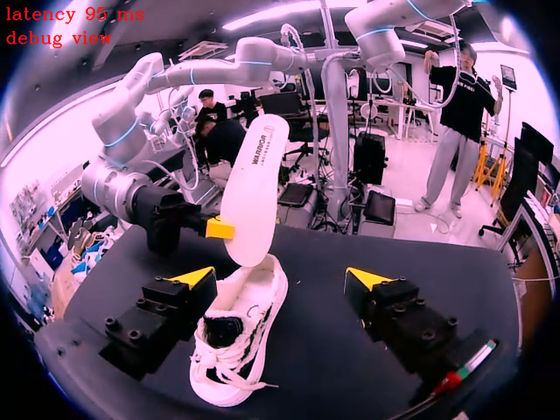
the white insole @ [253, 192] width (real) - 8.0 cm
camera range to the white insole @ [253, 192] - 26.7 cm
